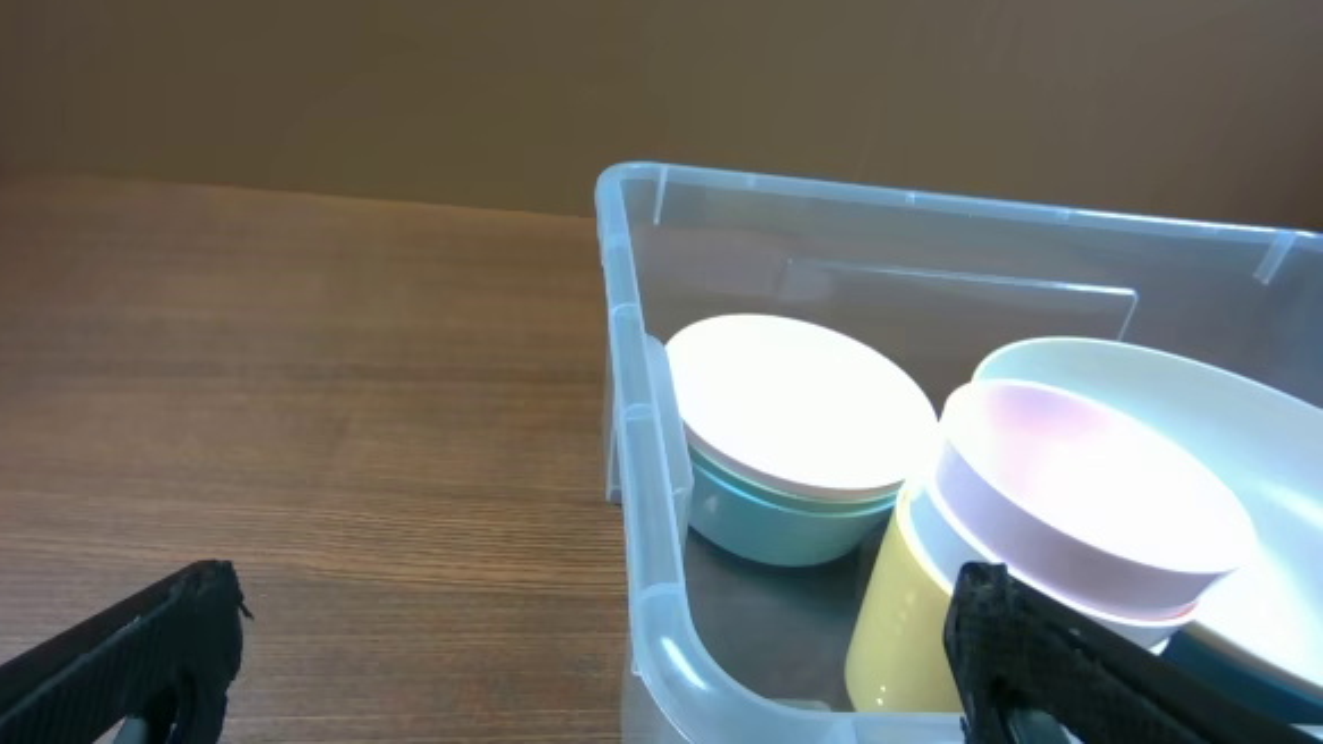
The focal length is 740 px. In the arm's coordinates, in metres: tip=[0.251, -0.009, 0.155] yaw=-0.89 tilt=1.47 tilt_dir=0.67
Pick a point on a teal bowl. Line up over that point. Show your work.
Teal bowl: pixel (790, 418)
Where the gripper would land: below the image
Gap right in the image ≈ 0.089 m
Gap up in the image ≈ 0.172 m
Image right, in the arm's axes = (cos(yaw), sin(yaw)) = (cos(-0.89), sin(-0.89)) = (0.629, -0.777)
Image up, in the arm's axes = (-sin(yaw), cos(yaw)) = (0.777, 0.629)
Move = gap right × image right + gap up × image up = 0.089 × (0.629, -0.777) + 0.172 × (0.777, 0.629) = (0.190, 0.039) m
New position = tip + move = (0.251, -0.009) + (0.190, 0.039) = (0.441, 0.030) m
Length of the move = √(0.190² + 0.039²) = 0.194 m
Already lined up (within 0.02 m)? 0.194 ≥ 0.02, so no
